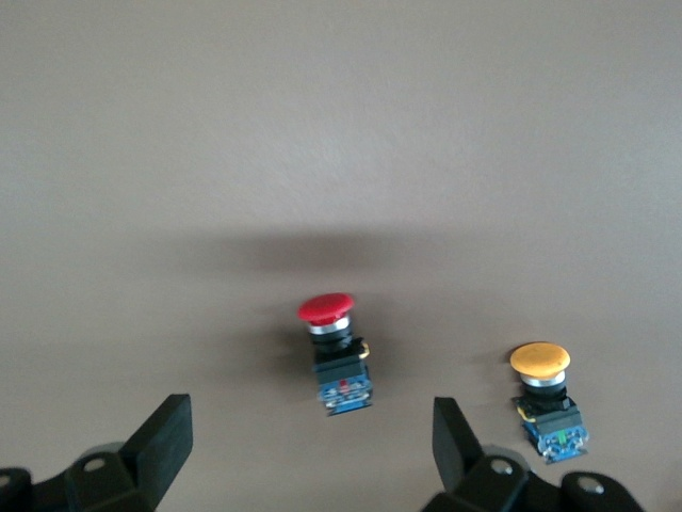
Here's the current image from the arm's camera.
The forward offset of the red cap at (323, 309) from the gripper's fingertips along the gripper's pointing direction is 0.117 m.
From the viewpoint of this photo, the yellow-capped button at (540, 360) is 0.293 m away.
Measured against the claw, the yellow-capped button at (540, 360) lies right.
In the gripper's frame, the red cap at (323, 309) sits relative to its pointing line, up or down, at 0.011 m up.
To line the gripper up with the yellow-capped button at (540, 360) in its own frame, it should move 0.153 m right and 0.028 m down.
